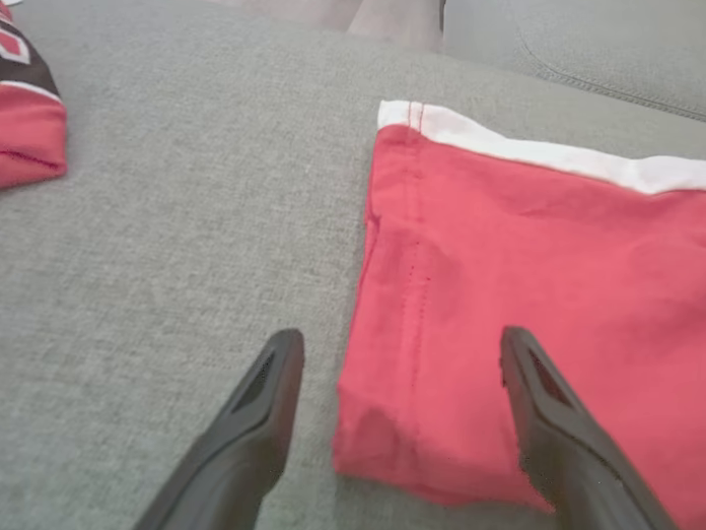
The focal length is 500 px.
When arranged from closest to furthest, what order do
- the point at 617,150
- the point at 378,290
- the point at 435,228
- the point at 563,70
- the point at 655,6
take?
the point at 378,290
the point at 435,228
the point at 617,150
the point at 563,70
the point at 655,6

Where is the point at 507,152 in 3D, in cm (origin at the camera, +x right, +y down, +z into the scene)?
(6.0, -4.3, 19.1)

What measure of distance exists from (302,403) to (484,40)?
69.9 cm

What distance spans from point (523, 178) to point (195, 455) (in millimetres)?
151

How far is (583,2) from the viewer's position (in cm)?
64.6

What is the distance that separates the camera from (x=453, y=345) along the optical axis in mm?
123

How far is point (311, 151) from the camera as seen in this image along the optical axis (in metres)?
0.200

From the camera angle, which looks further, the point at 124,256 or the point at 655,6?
the point at 655,6

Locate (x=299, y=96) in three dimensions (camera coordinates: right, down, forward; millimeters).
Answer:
(-24, -76, 235)

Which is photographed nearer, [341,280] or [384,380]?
[384,380]

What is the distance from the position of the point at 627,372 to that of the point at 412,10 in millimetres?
1873

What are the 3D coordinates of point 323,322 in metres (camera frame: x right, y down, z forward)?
(-0.008, 0.016, 0.138)

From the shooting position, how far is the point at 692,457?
10.2cm

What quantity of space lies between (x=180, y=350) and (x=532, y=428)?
0.287 feet

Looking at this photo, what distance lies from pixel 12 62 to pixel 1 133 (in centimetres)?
3.7

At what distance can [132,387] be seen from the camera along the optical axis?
0.119 metres

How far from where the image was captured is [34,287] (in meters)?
0.136

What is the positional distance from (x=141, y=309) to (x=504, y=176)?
0.423 ft

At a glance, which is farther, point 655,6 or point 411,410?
point 655,6

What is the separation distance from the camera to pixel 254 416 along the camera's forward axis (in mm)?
81

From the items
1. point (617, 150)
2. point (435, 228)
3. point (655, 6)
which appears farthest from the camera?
point (655, 6)

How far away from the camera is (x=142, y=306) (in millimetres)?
135

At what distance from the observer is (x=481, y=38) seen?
71.2cm
